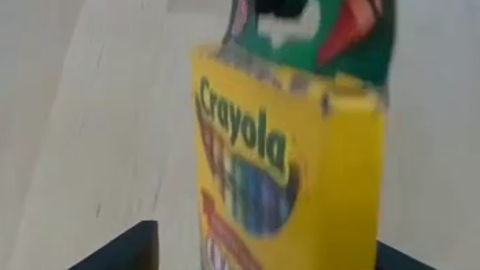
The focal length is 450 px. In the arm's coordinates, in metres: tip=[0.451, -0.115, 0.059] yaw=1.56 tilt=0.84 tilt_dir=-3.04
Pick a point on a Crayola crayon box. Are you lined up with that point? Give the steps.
Crayola crayon box: at (291, 189)
Where the gripper would land if lowered straight down: (239, 242)
Gap right in the image ≈ 0.010 m
Gap up in the image ≈ -0.004 m
Image right, in the arm's axes = (cos(yaw), sin(yaw)) = (cos(1.56), sin(1.56)) = (0.011, 1.000)
Image up, in the arm's axes = (-sin(yaw), cos(yaw)) = (-1.000, 0.011)
Move = gap right × image right + gap up × image up = 0.010 × (0.011, 1.000) + (-0.004) × (-1.000, 0.011) = (0.004, 0.010) m
New position = tip + move = (0.451, -0.115) + (0.004, 0.010) = (0.455, -0.105) m
Distance to move = √(0.004² + 0.010²) = 0.011 m
Lined up (within 0.02 m)? 0.011 < 0.02, so yes
